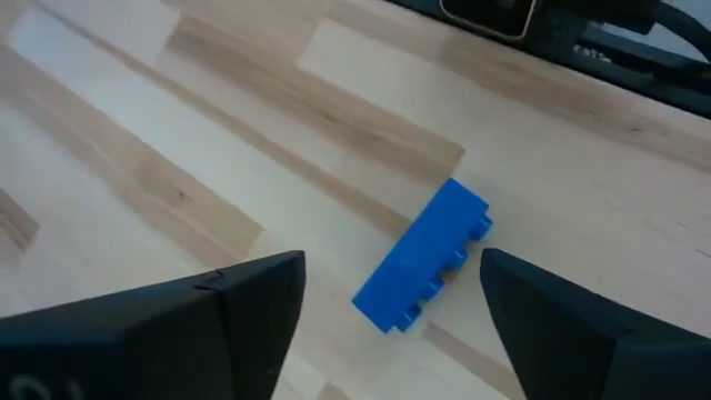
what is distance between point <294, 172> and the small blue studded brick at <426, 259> It comes to 9.4 centimetres.
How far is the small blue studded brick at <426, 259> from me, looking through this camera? Approximately 14.5 centimetres.
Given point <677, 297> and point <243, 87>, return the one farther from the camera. Point <243, 87> sits farther back.
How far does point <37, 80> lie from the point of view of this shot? 28.0 centimetres or so.
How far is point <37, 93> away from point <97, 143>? 8.5 centimetres
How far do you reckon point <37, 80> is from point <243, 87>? That's roughly 19.3 centimetres.
